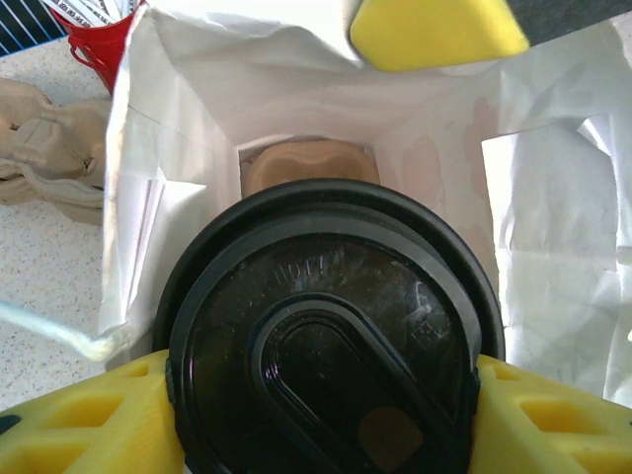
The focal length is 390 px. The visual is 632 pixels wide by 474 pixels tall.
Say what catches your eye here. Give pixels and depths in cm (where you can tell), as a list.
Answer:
- takeout coffee [331, 346]: 8.3 cm
- paper bag [553, 227]

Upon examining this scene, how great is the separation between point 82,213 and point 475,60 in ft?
1.169

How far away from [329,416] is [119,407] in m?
0.041

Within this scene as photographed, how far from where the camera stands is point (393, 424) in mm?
81

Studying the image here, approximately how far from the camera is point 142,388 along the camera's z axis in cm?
7.4

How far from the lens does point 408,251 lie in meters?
0.079

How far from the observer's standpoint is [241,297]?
83 mm

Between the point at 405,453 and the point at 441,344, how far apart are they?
0.080 feet

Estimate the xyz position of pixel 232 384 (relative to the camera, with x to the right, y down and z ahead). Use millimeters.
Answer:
(-18, 32, 82)

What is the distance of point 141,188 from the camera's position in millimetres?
97

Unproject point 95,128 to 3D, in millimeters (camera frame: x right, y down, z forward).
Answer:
(-216, -105, 373)

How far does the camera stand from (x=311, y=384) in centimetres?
8.2

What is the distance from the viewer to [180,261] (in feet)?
0.307

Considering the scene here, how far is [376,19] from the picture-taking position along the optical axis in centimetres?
9.0

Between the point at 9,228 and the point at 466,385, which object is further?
the point at 9,228

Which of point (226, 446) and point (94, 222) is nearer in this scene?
point (226, 446)
